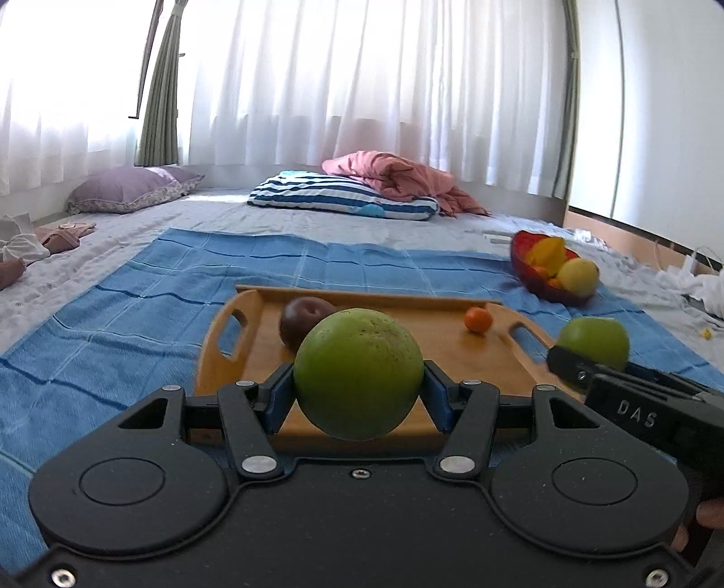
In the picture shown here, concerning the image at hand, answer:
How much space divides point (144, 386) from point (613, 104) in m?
1.945

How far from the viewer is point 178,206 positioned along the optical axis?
44.06 inches

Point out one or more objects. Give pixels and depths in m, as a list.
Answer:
- tray (457, 358): 0.356 m

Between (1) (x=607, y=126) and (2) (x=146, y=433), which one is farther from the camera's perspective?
(1) (x=607, y=126)

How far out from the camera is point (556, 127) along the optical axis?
163.8cm

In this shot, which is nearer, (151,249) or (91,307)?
(91,307)

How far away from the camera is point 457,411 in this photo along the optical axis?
0.096 meters

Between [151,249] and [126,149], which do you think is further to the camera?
[126,149]

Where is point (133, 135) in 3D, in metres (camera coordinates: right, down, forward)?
(-1.138, -0.751, 1.289)

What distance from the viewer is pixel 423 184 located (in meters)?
1.236

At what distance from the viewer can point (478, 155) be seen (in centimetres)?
170.1

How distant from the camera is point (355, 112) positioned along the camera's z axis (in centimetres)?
158.6

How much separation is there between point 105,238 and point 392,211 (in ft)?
3.043

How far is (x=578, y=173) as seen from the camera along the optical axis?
59.65 inches

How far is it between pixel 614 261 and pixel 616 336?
109.1 cm

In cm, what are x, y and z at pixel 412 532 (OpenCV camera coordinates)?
(0.8, 4.0, 4.3)

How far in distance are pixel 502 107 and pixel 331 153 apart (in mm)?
995

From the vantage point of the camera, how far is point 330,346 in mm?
124
